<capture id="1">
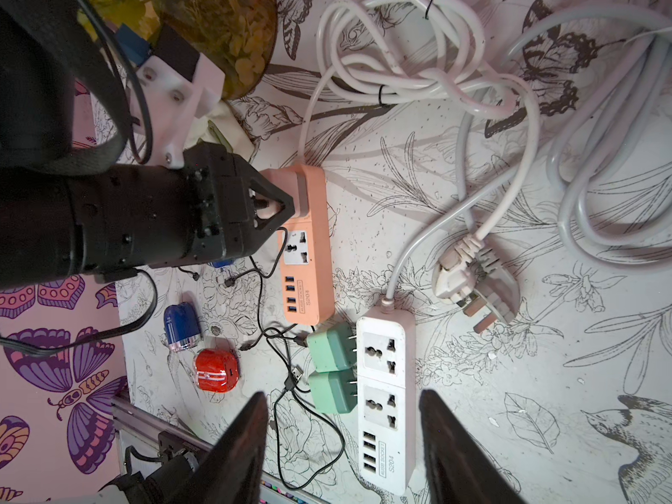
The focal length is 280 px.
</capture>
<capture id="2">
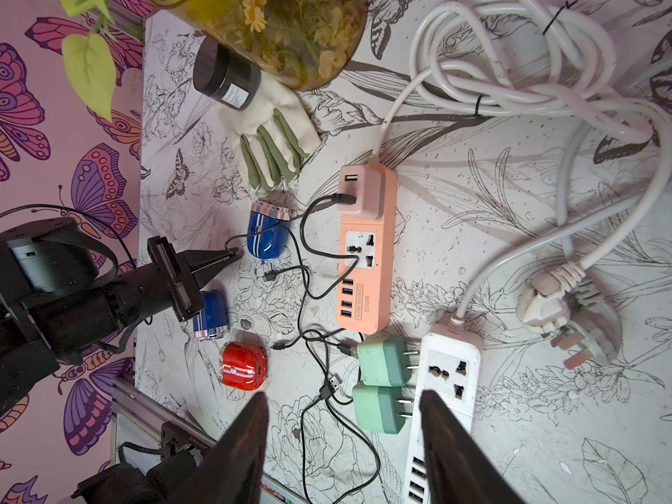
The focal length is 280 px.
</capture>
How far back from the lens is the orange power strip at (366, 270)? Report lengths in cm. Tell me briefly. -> 28.4cm.
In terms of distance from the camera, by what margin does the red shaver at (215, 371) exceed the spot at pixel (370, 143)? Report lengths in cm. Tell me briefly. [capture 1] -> Just about 12.7cm.
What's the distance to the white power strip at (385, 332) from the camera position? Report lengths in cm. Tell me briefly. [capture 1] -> Maybe 25.8cm.
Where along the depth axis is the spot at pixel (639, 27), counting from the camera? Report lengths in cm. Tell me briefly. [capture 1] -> That's 16.2cm.
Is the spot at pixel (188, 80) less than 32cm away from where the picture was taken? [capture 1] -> yes
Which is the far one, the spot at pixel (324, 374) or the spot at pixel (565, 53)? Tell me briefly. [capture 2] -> The spot at pixel (324, 374) is further.
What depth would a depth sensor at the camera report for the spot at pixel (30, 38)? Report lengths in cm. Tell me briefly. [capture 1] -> I'd say 9.5cm.
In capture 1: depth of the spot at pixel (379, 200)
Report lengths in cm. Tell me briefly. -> It's roughly 28.0cm from the lens.
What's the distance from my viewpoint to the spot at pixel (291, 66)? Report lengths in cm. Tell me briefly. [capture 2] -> 31.5cm or so.
